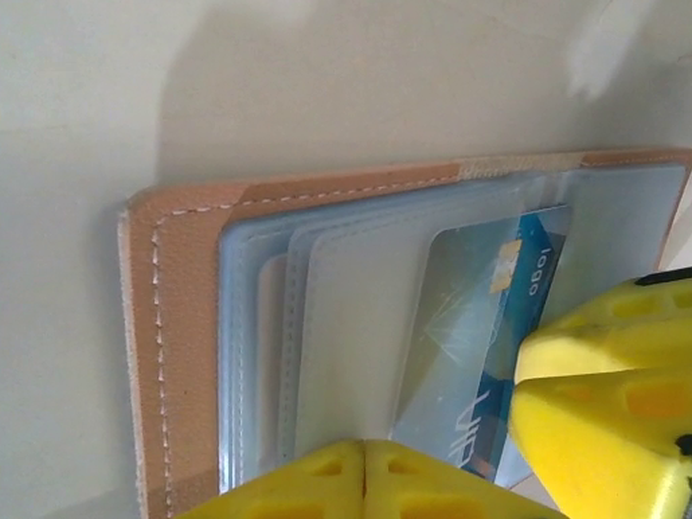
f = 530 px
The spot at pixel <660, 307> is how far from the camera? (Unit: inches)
4.8 in

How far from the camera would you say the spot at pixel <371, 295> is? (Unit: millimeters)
86 mm

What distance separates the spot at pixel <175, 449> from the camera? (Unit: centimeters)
7.9 cm

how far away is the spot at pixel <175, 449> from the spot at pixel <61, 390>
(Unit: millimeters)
19 mm

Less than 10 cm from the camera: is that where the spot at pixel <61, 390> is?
yes

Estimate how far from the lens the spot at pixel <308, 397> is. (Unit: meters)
0.084 m

